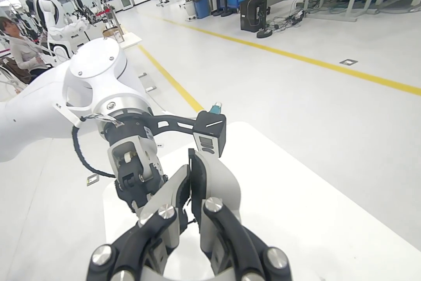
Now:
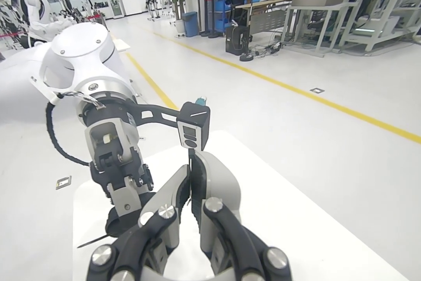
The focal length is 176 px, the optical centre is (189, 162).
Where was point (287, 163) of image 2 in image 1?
[313, 148]
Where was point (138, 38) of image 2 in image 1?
[148, 27]
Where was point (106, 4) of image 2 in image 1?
out of view
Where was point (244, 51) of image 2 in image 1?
[262, 26]
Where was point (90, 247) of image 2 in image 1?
hidden
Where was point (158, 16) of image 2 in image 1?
[166, 0]
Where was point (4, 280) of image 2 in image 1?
[53, 266]
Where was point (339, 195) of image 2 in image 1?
[375, 180]
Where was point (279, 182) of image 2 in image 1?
[303, 175]
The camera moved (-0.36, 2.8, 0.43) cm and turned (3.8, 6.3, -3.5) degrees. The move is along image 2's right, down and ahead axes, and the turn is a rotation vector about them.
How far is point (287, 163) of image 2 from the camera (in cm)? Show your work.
In image 1: (313, 148)
Lens distortion: small
Without the rotation = (313, 148) rotated by (-3.8, -6.3, 3.5) degrees = (286, 167)
Disparity in y = 167 - 163 = 4 px, too small to triangulate
Depth ≈ 141.1 cm
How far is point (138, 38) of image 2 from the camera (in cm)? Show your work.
In image 1: (148, 27)
Lens distortion: small
Without the rotation = (148, 27) rotated by (-3.8, -6.3, 3.5) degrees = (137, 38)
Disparity in x = 137 - 138 = -1 px, too small to triangulate
Depth ≈ 529.5 cm
